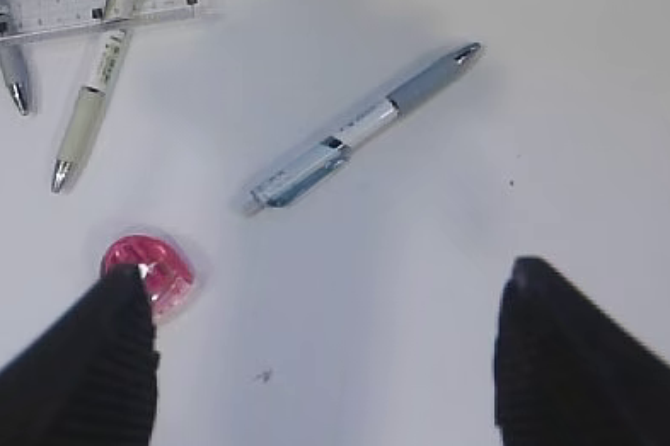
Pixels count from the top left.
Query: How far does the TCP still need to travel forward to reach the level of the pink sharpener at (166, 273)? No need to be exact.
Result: About 23 cm
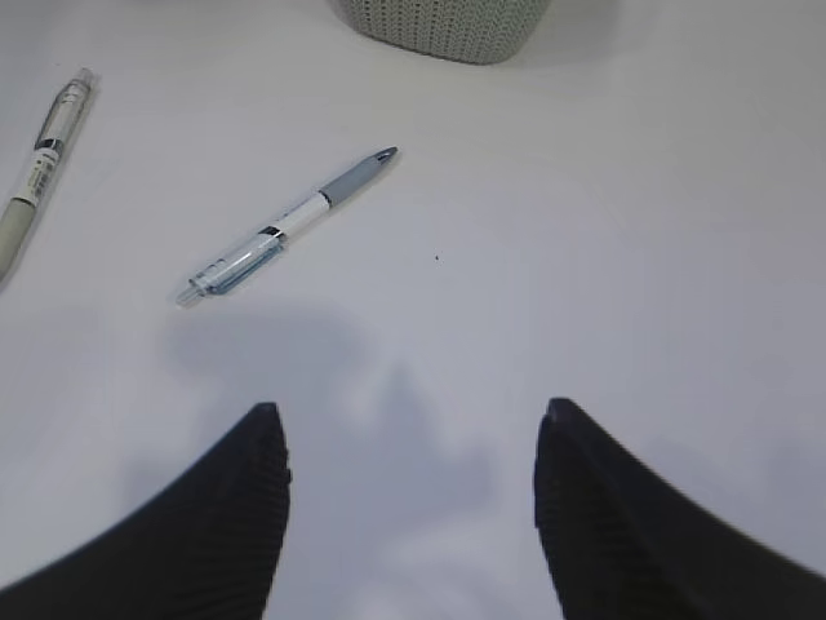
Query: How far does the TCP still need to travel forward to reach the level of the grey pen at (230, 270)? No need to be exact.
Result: About 20 cm
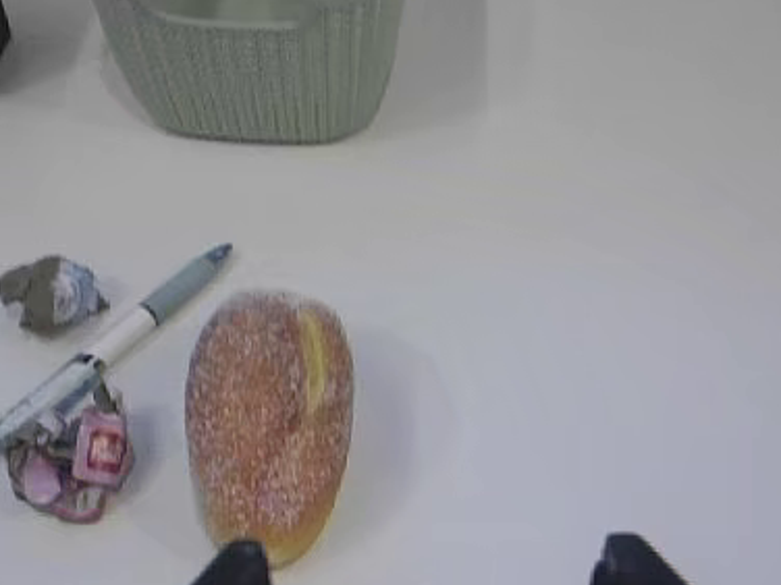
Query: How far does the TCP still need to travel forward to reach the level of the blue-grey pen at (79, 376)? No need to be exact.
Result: About 29 cm
